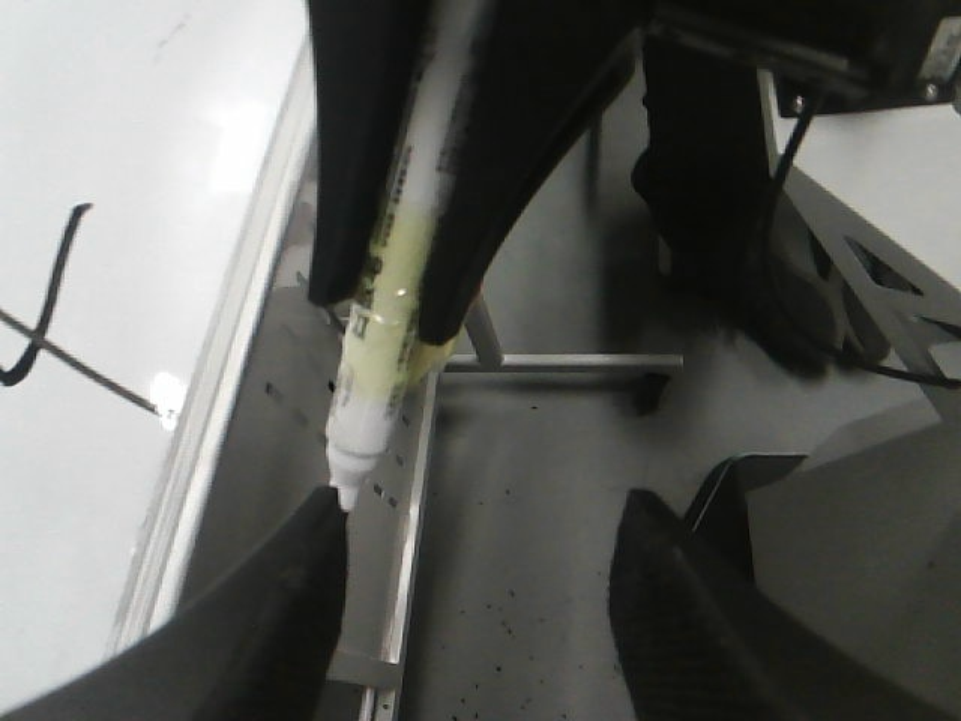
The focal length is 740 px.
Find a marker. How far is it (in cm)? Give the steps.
Position in the image: (382, 329)
Edge pixels: (370, 245), (427, 257)
Span in the image = √((427 − 370)² + (257 − 245)²) = 58 px
Physical span ≈ 1.2 cm
Depth = focal length × physical span / span in the image = 740 × 1.2 / 58 = 15.3 cm
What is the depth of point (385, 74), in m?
0.135
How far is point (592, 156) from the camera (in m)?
1.404
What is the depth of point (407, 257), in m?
0.146
